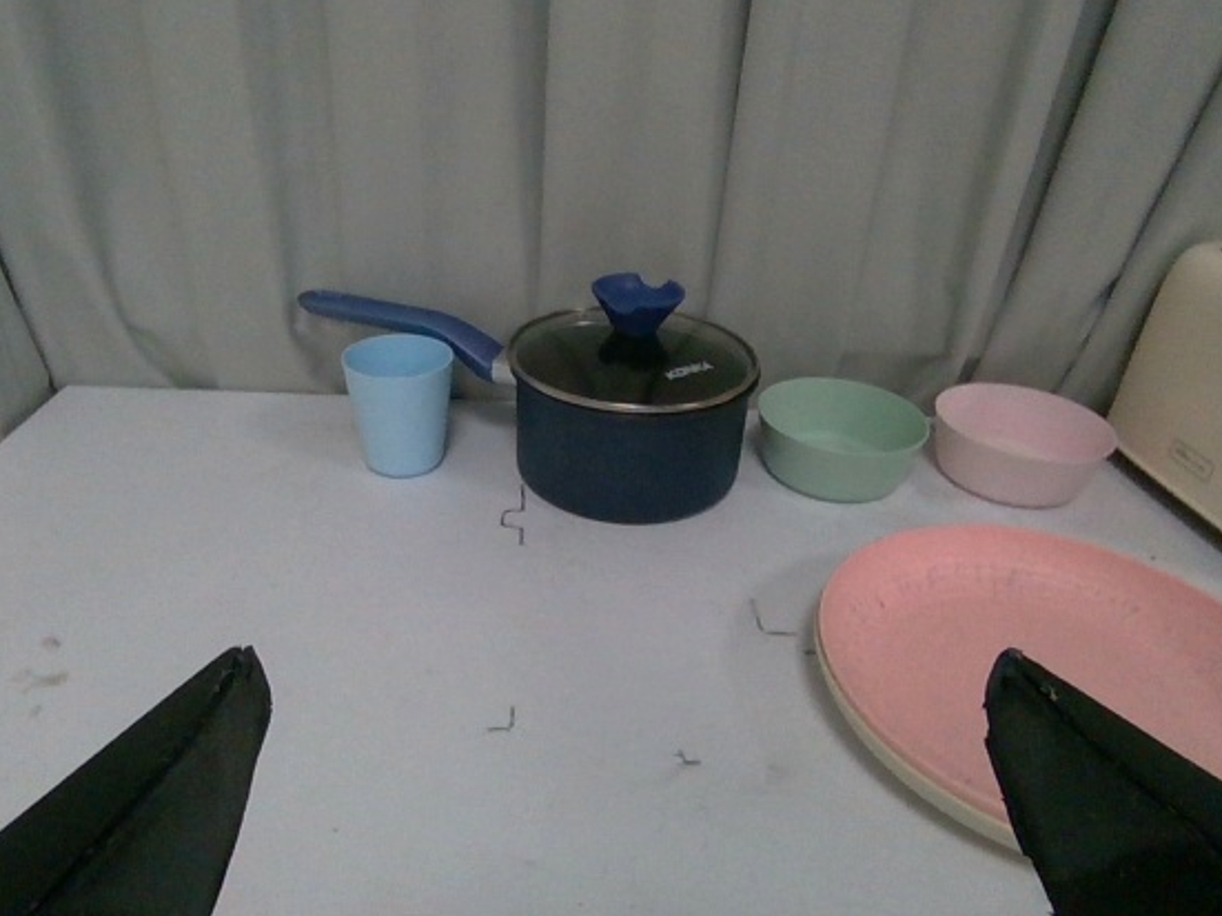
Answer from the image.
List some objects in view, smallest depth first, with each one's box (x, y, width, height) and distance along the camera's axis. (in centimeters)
- dark blue saucepan: [299, 273, 459, 250], 55.8 cm
- light blue cup: [342, 335, 113, 142], 58.0 cm
- pink bowl: [934, 384, 184, 124], 67.3 cm
- green bowl: [756, 377, 173, 124], 68.4 cm

